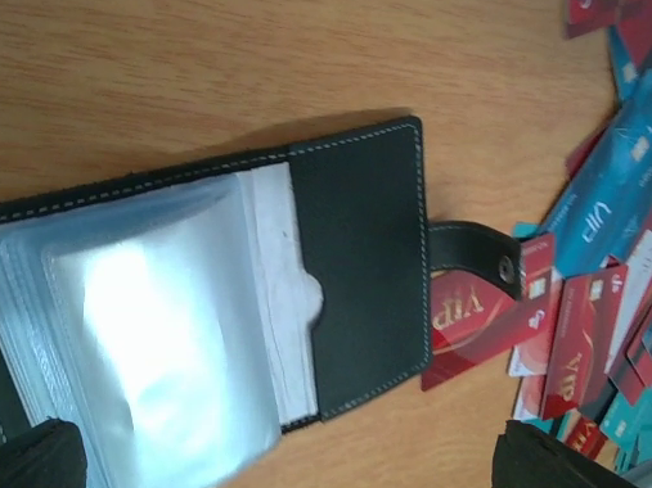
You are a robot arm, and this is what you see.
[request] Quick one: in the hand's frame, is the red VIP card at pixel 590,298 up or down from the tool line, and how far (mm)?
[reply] down by 56 mm
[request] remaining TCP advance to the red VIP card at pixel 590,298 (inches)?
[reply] 6.4 in
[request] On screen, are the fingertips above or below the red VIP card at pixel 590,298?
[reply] below
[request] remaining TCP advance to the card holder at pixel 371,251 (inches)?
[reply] 3.7 in
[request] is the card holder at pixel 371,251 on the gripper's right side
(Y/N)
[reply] Y
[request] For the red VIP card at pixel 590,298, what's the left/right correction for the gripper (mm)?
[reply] right by 159 mm
